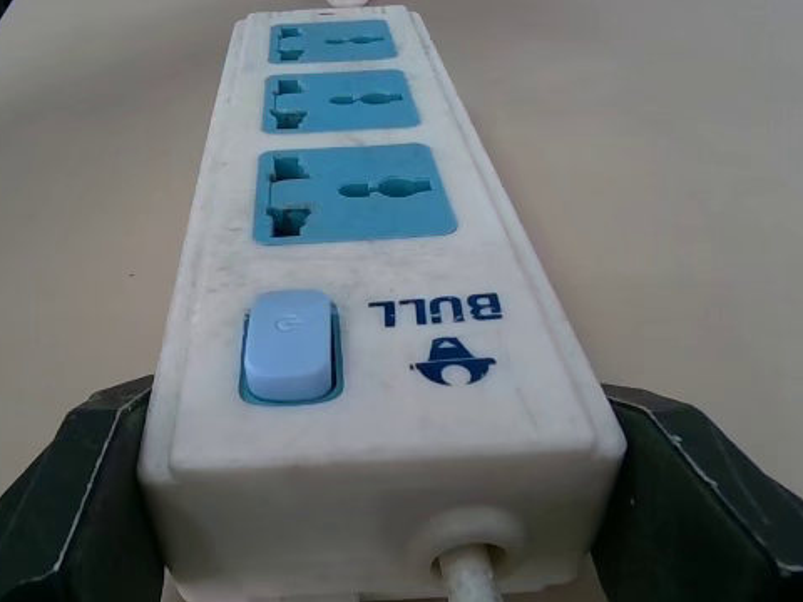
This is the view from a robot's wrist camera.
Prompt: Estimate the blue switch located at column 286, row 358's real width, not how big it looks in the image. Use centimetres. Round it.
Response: 1 cm

